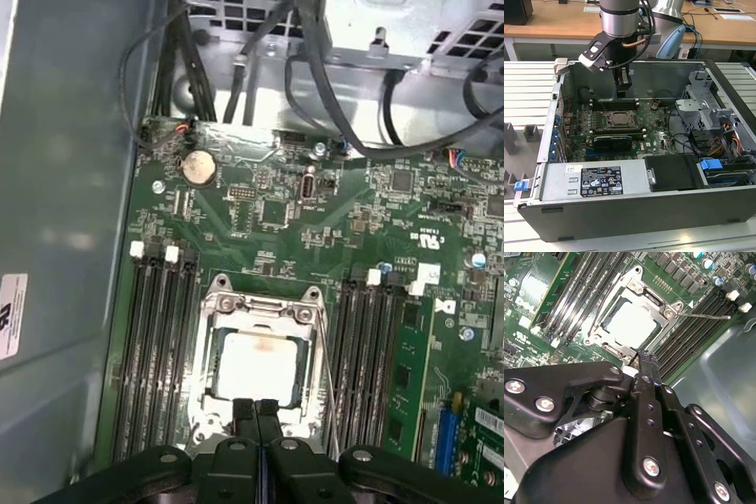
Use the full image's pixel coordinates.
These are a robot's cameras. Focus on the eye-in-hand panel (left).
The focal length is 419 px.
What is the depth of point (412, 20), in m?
0.17
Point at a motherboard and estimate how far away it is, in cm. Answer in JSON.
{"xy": [298, 231], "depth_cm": 25.1}
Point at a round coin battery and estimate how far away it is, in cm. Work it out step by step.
Location: (201, 165)
Endpoints: (191, 152), (206, 183)
Apparent span = √((206 - 191)² + (183 - 152)²) = 34 px
Actual span ≈ 2.1 cm
Distance = focal length × actual span / apparent span = 419 × 2.1 / 34 = 25.9 cm
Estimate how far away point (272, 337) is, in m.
0.24
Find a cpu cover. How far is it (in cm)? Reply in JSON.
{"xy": [261, 307], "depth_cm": 24.4}
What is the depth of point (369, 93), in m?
0.27
